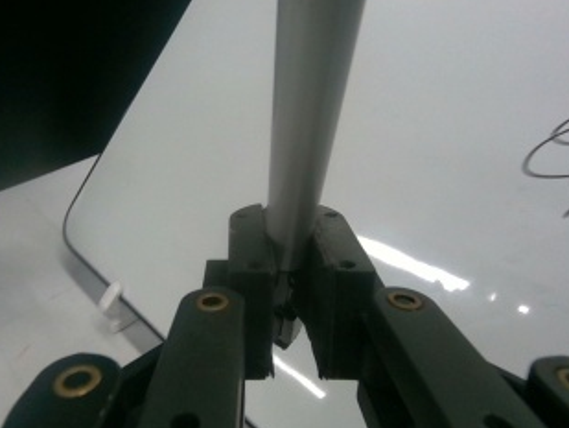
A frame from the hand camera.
the slim grey marker pen at column 313, row 106 distance to camera: 7 centimetres
Euclidean the spot at pixel column 418, row 34–the slim grey marker pen at column 313, row 106: 21 centimetres
distance from camera to the spot at pixel column 21, row 377: 26 centimetres
range to the spot at pixel column 418, row 34: 24 centimetres
